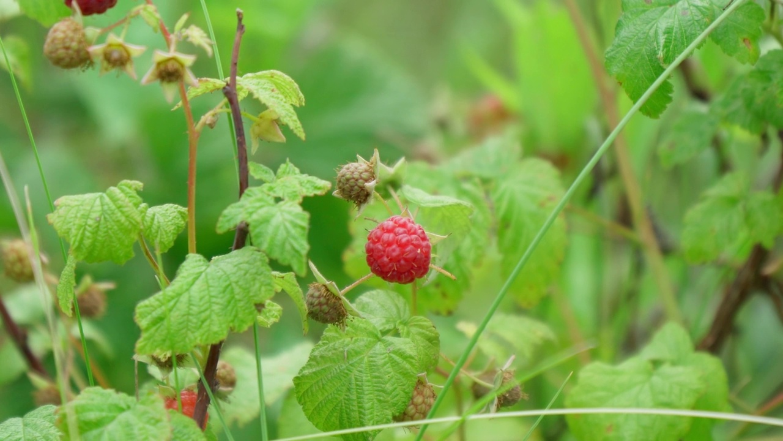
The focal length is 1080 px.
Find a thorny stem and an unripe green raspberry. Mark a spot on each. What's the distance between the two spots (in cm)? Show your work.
Thorny stem: at (240, 229), depth ≈ 26.4 cm
Unripe green raspberry: at (67, 45), depth ≈ 26.9 cm
Offset in the image plane ≈ 6.3 cm
Depth offset = 26.9 - 26.4 = 0.5 cm
Total distance = √(offset in the image plane² + depth offset²) = √(6.3² + 0.5²) = 6.3 cm
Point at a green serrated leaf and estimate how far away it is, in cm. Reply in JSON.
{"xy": [523, 225], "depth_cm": 36.8}
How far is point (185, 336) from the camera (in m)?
0.249
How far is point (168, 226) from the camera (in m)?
0.270
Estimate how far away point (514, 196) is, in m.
0.372
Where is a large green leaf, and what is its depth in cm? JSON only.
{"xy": [651, 390], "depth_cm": 31.6}
